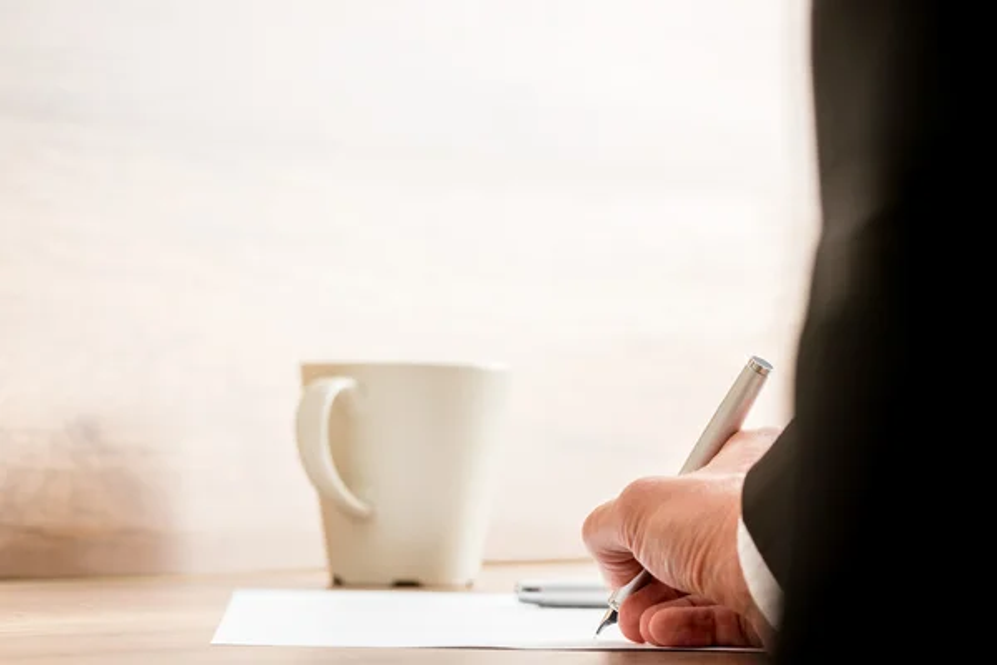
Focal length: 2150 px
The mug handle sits 950 mm from the camera.
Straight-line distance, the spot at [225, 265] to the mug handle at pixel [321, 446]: 132 mm.
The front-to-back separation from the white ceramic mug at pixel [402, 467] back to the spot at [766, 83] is 284 mm.
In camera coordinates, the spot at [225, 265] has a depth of 1038 mm.
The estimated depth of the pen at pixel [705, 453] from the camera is 841 mm.
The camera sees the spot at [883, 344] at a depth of 531 mm.
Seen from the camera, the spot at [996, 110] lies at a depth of 526 mm.
